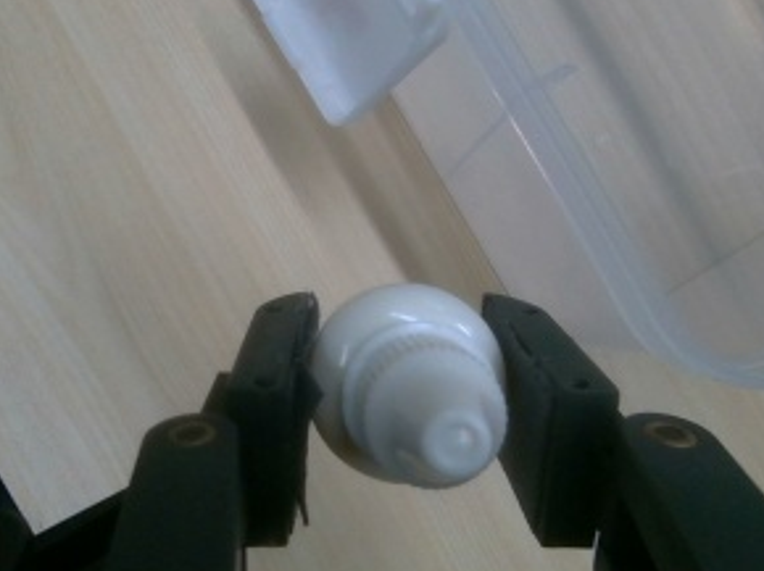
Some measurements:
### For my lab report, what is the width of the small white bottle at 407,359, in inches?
Approx. 1.0 in.

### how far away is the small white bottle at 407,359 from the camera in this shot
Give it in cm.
Approx. 7.7 cm.

